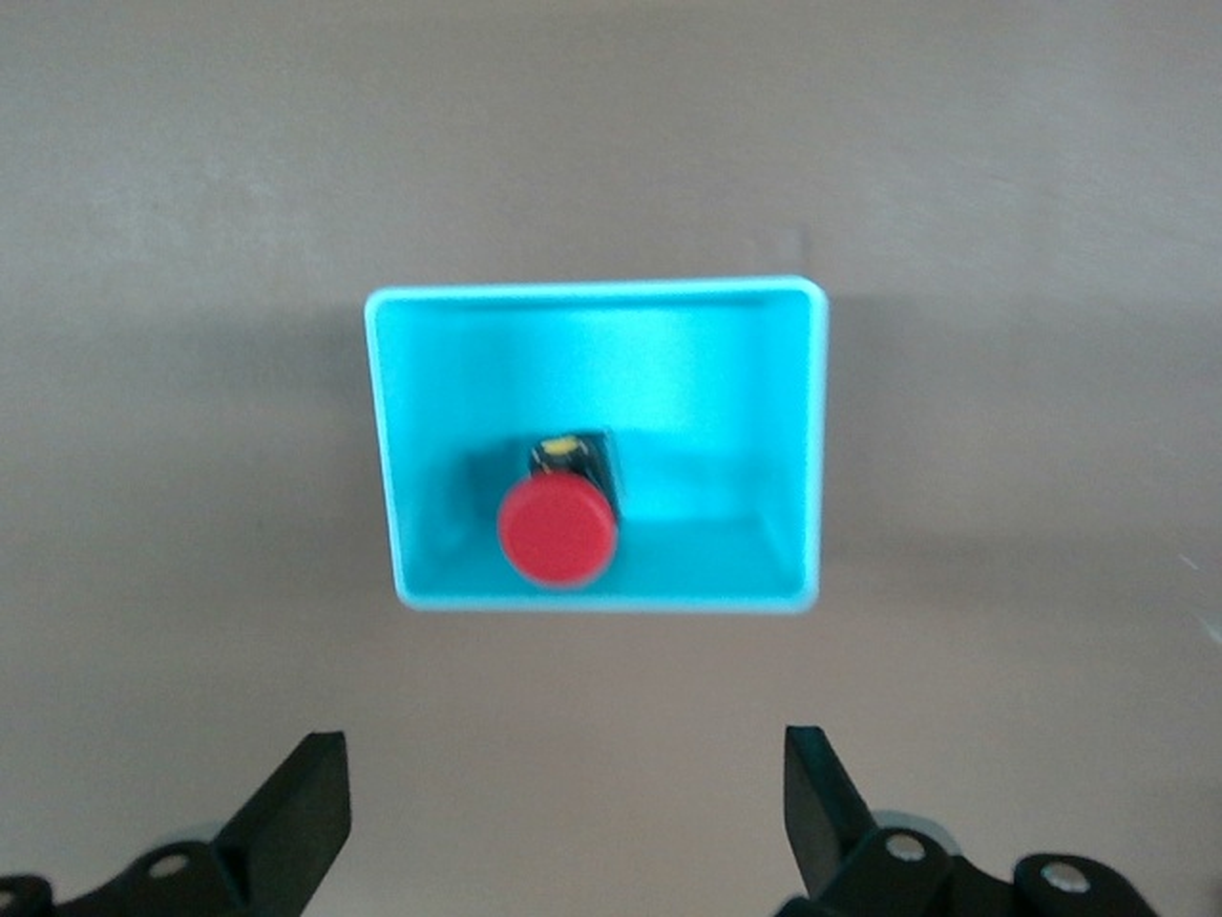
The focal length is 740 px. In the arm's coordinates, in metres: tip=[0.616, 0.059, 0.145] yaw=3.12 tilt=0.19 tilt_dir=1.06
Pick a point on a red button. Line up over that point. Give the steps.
Red button: at (558, 526)
Going straight down, the gripper lands at: (621, 534)
Error right in the picture ≈ -0.015 m
Error up in the picture ≈ 0.025 m
Picture right, in the arm's axes = (cos(yaw), sin(yaw)) = (cos(3.12), sin(3.12)) = (-1.000, 0.022)
Picture up, in the arm's axes = (-sin(yaw), cos(yaw)) = (-0.022, -1.000)
Move = error right × picture right + error up × picture up = -0.015 × (-1.000, 0.022) + 0.025 × (-0.022, -1.000) = (0.014, -0.025) m
New position = tip + move = (0.616, 0.059) + (0.014, -0.025) = (0.630, 0.034) m
Distance to move = √(0.014² + (-0.025)²) = 0.029 m
Lined up before moving (within 0.02 m)? 0.029 ≥ 0.02, so no
